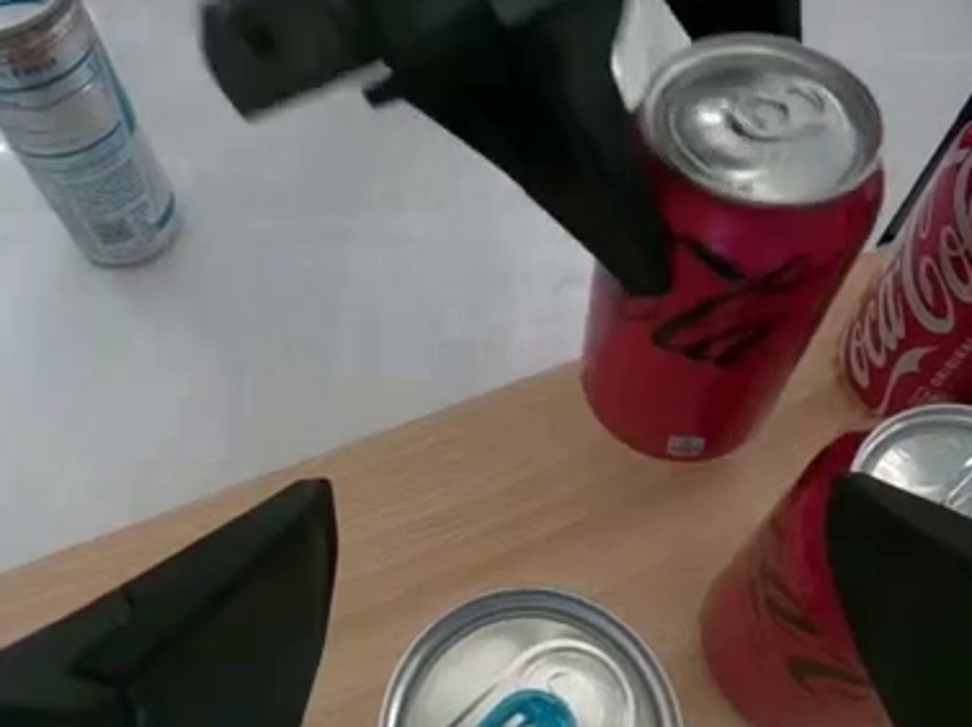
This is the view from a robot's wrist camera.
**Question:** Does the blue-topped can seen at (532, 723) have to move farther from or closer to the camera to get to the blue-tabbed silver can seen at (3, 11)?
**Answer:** Farther

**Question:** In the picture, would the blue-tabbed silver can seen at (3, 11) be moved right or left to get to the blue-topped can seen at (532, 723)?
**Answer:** Right

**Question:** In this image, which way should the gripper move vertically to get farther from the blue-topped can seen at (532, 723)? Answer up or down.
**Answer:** Up

